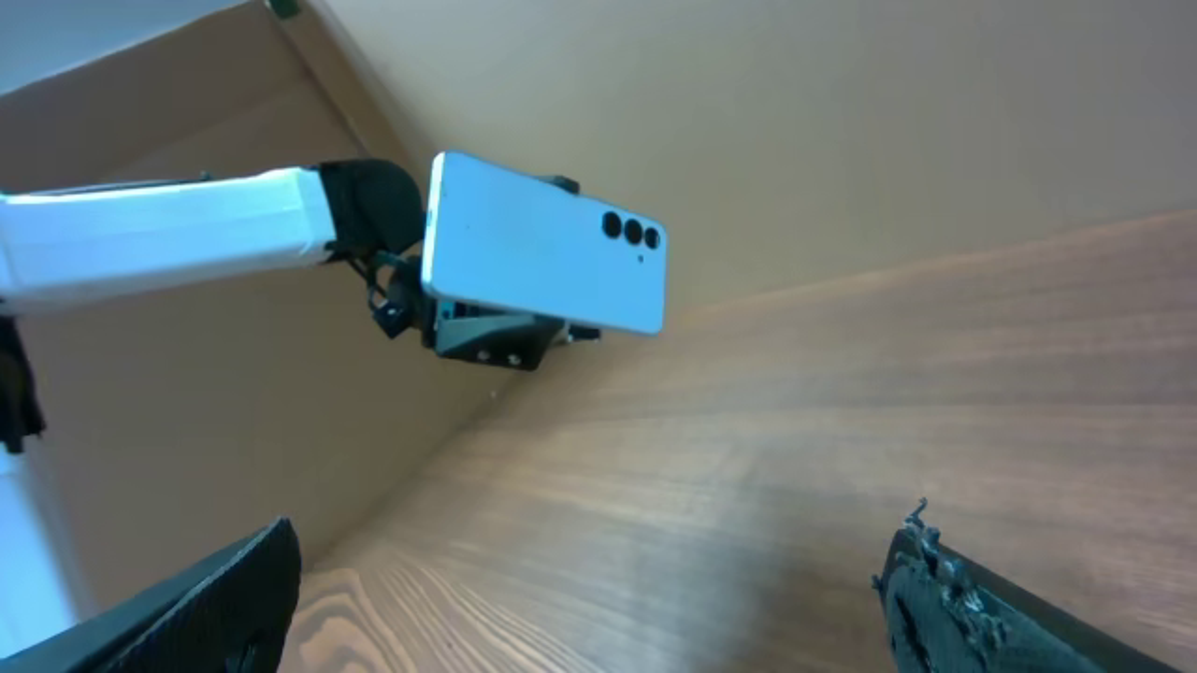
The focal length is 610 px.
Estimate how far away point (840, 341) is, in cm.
59.4
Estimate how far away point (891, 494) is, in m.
0.400
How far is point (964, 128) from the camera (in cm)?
53.6
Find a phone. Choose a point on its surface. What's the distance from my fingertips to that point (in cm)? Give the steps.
Where the fingertips would meet: pixel (591, 557), depth ≈ 9.5 cm
Phone: pixel (537, 251), depth ≈ 30.7 cm
Forward = object depth - fingertip depth = 30.7 - 9.5 = 21.2 cm
Right of the fingertips ≈ -2.7 cm
Down from the fingertips ≈ -7.7 cm
Straight-line distance = sqrt(forward^2 + right^2 + down^2) = sqrt(21.2^2 + (-2.7)^2 + (-7.7)^2) = 22.7 cm
